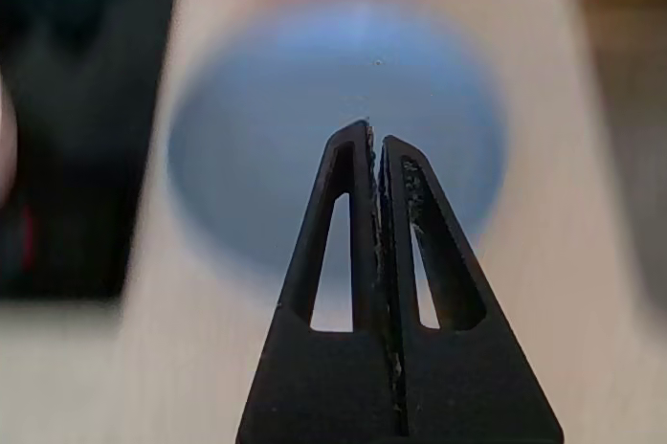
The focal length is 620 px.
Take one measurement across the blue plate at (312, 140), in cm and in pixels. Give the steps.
Real span ≈ 21.3 cm
Edge pixels: (171, 176), (496, 94)
Apparent span = √((496 − 171)² + (176 − 94)²) = 335 px
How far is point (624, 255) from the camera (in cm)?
36.3
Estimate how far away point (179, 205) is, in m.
0.373
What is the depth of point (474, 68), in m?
0.406
